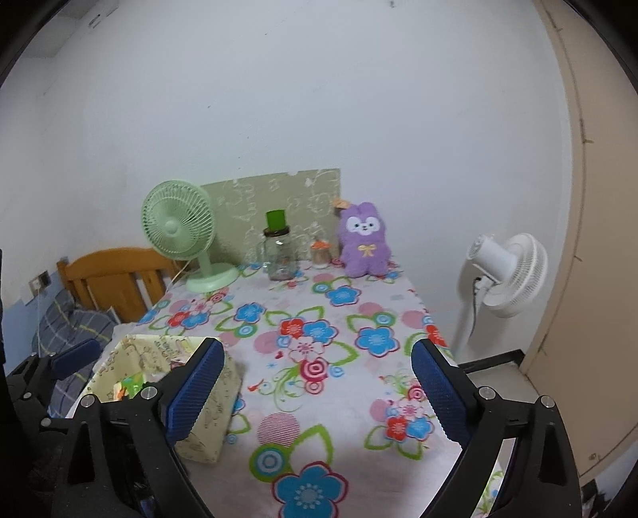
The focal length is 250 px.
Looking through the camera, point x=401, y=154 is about 64.9 centimeters away.
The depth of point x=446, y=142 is 61.8 centimeters.
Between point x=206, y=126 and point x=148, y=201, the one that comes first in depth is point x=148, y=201.
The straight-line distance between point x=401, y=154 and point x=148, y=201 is 72.0 centimeters.
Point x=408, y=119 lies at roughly 59.9 centimeters from the camera.
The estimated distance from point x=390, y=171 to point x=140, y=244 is 93.7 centimeters.
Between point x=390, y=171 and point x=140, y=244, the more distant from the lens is point x=140, y=244.
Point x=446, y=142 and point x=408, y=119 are 14.0 centimeters apart.
